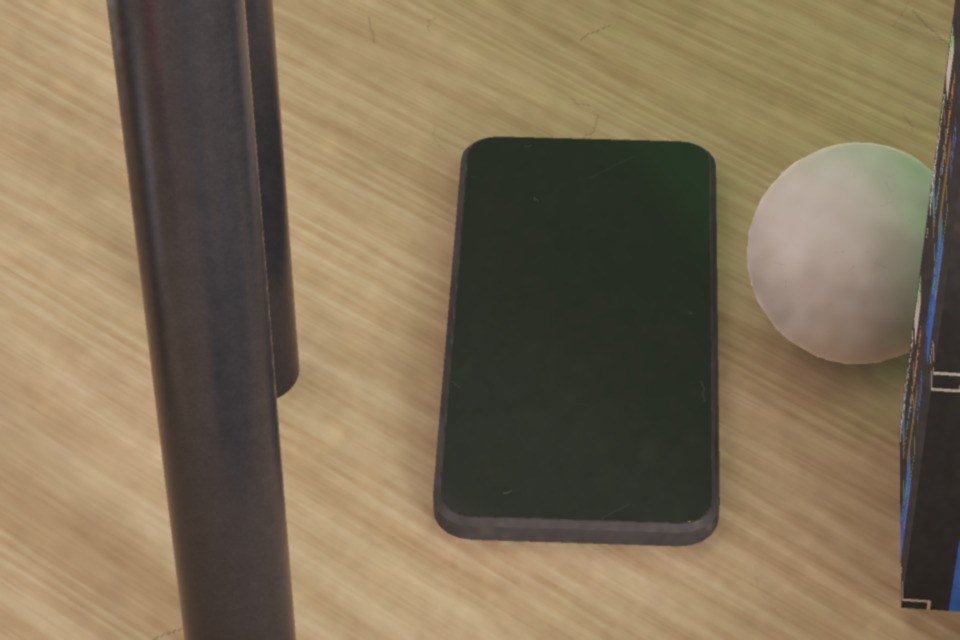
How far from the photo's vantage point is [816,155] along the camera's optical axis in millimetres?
750

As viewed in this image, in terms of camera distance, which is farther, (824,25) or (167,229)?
(824,25)

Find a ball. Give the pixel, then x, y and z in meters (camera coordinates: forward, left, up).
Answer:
(843, 251), at (0.730, -0.090, 0.017)

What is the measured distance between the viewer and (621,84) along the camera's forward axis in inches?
33.55

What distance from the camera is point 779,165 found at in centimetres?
82.6

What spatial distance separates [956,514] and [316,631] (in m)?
0.15

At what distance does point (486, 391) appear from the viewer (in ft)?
2.47

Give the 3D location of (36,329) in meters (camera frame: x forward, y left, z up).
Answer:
(0.781, 0.117, -0.003)

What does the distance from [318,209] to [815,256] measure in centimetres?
15.2

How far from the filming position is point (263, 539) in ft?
2.04

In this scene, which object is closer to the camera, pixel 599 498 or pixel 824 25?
pixel 599 498

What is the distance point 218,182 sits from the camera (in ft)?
1.80

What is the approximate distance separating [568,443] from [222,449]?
0.16 meters

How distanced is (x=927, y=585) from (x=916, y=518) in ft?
0.08

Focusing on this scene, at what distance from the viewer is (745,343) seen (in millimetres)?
775

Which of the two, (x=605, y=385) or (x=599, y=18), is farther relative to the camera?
(x=599, y=18)

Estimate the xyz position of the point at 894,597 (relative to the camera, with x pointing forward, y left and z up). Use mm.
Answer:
(712, -100, -67)

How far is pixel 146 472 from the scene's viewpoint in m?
0.74
